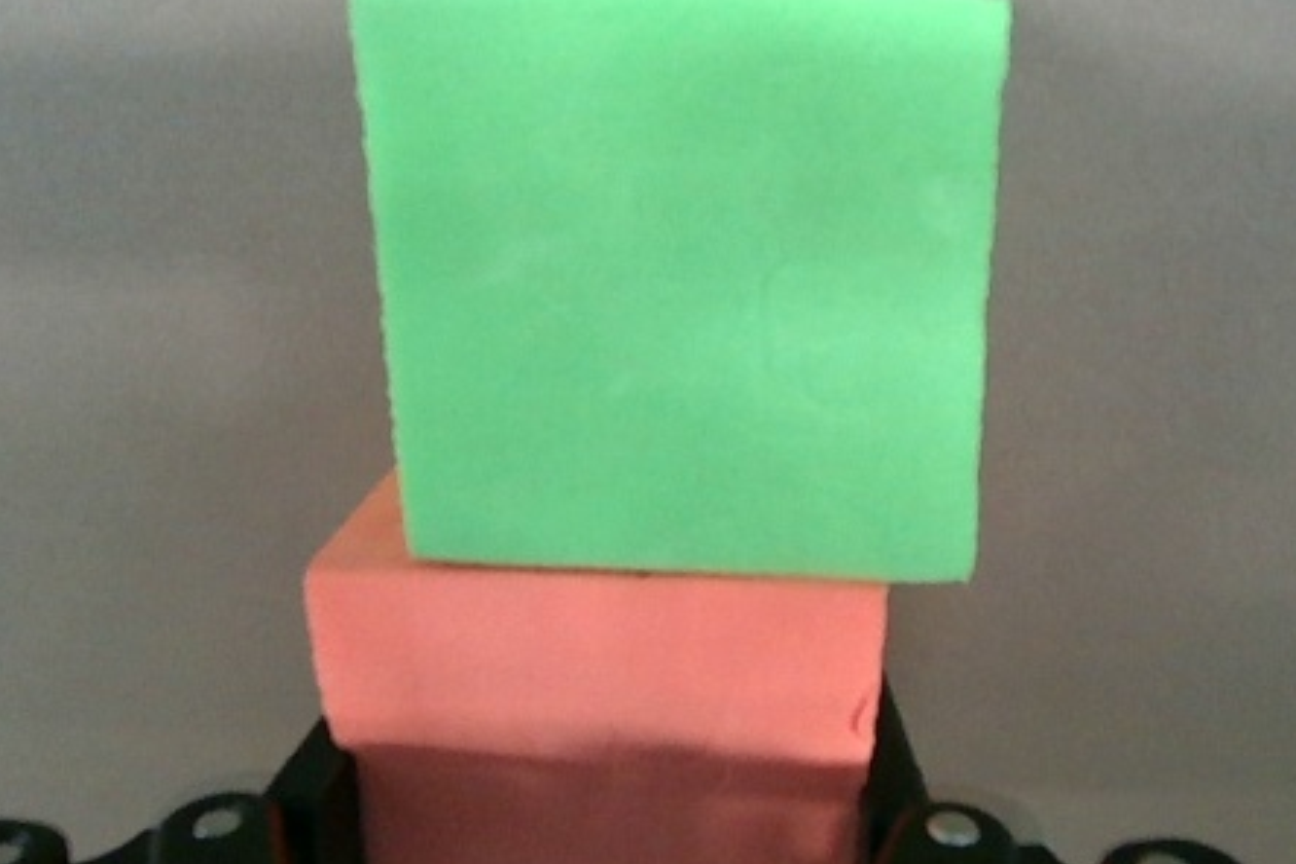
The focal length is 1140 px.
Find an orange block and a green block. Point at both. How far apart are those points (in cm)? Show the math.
Orange block: pixel (594, 763), depth ~ 12.0 cm
Green block: pixel (684, 272), depth ~ 10.1 cm
Difference in the image plane ~ 5.2 cm
Depth difference = 12.0 - 10.1 = 1.9 cm
Total distance = sqrt(difference in the image plane**2 + depth difference**2) = sqrt(5.2**2 + 1.9**2) = 5.5 cm
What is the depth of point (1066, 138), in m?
0.156
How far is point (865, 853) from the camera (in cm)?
12.4
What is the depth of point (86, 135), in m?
0.164
